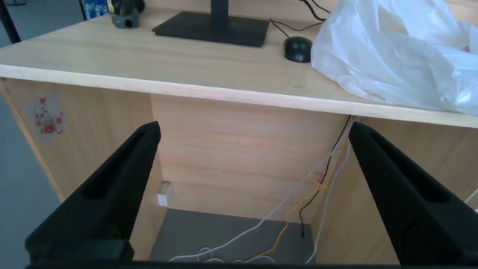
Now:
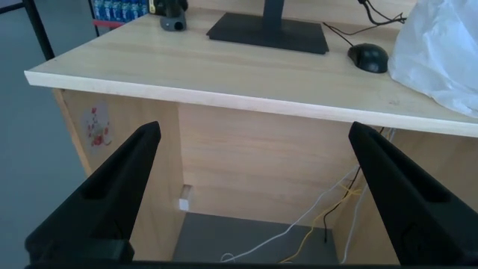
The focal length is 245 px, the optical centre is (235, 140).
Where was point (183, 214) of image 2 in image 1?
[164, 211]
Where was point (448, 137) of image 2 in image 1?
[397, 127]
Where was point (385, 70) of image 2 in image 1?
[309, 60]
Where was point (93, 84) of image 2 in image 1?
[27, 73]
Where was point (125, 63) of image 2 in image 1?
[62, 55]
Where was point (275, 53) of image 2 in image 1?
[211, 46]
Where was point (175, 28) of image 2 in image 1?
[126, 25]
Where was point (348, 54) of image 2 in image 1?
[282, 47]
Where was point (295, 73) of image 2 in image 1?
[218, 63]
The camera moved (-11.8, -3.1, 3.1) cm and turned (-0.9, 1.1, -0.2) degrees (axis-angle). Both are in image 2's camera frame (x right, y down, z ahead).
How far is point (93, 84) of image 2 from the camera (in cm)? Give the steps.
Same point in image 1: (27, 73)
Lens distortion: small
Corrected for the turn = (27, 73) rotated by (0.9, -1.1, 0.2) degrees = (18, 67)
Disparity in x = 18 - 93 = -75 px
Pixels from centre = 18 - 235 = -217 px
Depth = (focal length · move right - pixels from centre · move ahead) / disparity = (245 · (-11.8) - (-217) · 3.1) / (-75) = (-2891 - (-672.7)) / (-75) = -2218.3 / (-75) = 29.6 cm
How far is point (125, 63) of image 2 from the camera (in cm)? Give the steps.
Same point in image 1: (62, 55)
Lens distortion: small
Corrected for the turn = (62, 55) rotated by (0.9, -1.1, 0.2) degrees = (54, 49)
Disparity in x = 54 - 125 = -71 px
Pixels from centre = 54 - 235 = -181 px
Depth = (focal length · move right - pixels from centre · move ahead) / disparity = (245 · (-11.8) - (-181) · 3.1) / (-71) = (-2891 - (-561.1)) / (-71) = -2329.9 / (-71) = 32.8 cm
